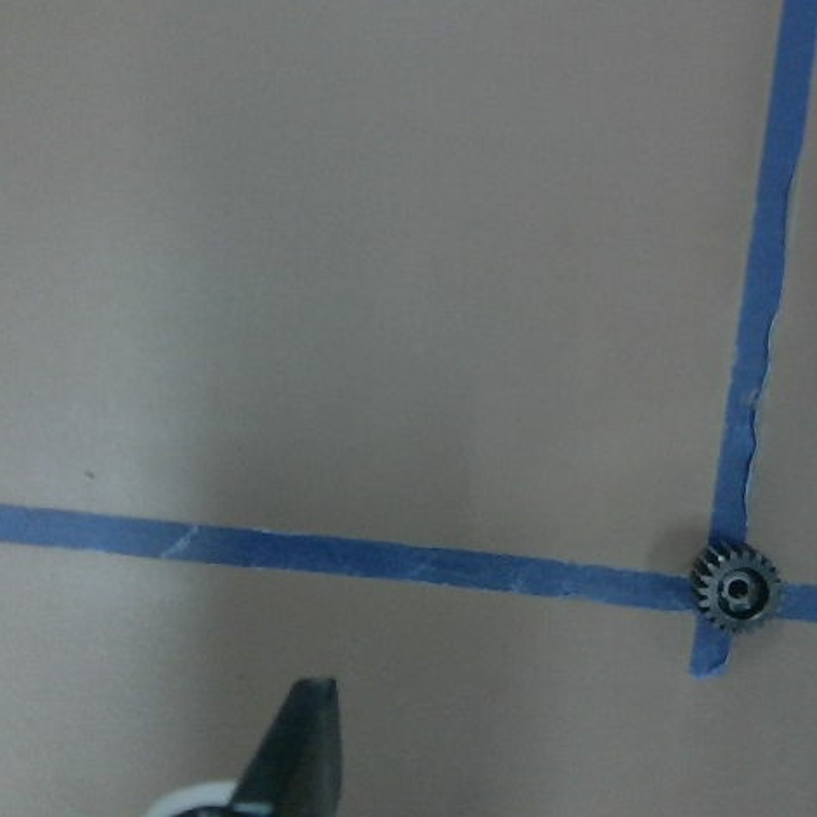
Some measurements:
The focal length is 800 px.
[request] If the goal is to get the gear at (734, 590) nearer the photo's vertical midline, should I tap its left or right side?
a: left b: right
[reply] b
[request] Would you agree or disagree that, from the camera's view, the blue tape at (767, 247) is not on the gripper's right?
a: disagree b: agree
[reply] a
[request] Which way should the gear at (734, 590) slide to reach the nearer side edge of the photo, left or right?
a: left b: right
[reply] b
